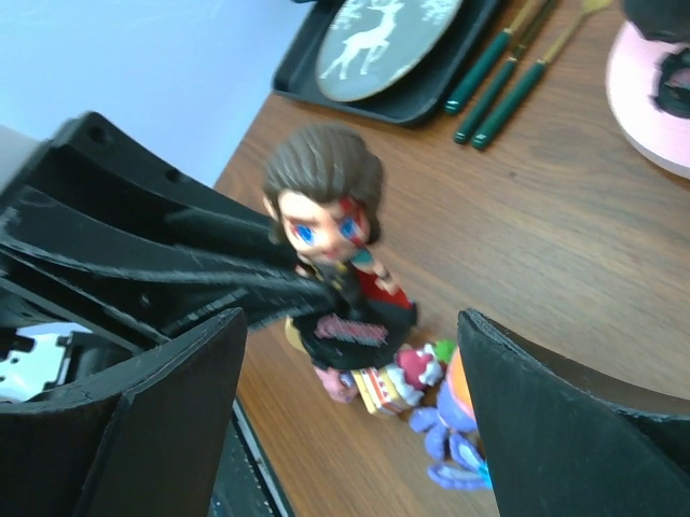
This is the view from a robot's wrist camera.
Estimate the depth separation of pixel column 82, row 346 relative to pixel column 95, row 259.
271mm

What's the camera's distance to pixel column 104, row 217?
178mm

Which is nearer in depth, pixel column 507, row 240 or pixel column 500, row 434?
Pixel column 500, row 434

Estimate the distance between the camera and pixel column 318, row 111.
556mm

Tell me the distance from the viewpoint to pixel column 247, row 204.
601mm

In three-dimensional space, how far apart are pixel column 500, row 434 and pixel column 104, row 217?
172mm

